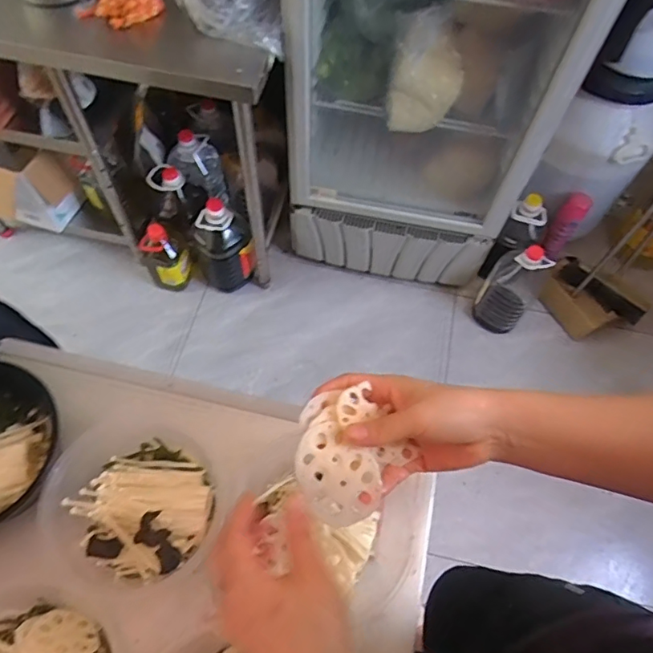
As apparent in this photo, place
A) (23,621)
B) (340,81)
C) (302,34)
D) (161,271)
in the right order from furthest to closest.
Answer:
(161,271)
(340,81)
(302,34)
(23,621)

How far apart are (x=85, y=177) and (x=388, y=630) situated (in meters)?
1.474

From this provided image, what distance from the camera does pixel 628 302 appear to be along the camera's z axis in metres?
1.567

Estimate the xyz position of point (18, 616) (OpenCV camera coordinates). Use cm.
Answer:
(-27.4, 25.8, 45.4)

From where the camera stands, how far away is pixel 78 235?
1.681 meters

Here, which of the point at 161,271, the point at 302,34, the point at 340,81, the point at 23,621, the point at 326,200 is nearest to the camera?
the point at 23,621

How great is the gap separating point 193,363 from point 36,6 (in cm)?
98.9

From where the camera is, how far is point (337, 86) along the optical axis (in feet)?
4.135

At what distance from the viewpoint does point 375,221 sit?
1502 millimetres

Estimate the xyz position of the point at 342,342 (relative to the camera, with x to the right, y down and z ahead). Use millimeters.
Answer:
(49, 49, 1614)

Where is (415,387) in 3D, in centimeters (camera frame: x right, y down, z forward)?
(7.1, 4.8, 40.8)

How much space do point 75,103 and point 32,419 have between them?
36.37 inches

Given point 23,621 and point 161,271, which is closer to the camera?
point 23,621

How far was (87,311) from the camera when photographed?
1.598m

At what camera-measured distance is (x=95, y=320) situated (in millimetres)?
1596

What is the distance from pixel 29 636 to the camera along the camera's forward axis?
1.409ft

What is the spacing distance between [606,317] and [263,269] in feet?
3.514

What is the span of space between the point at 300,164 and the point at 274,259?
1.449ft

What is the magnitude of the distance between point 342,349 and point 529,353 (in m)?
0.631

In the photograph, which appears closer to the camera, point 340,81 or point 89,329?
point 340,81

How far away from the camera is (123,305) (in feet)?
5.368

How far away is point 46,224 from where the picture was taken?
162.4 cm

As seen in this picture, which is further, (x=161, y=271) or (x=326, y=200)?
(x=161, y=271)
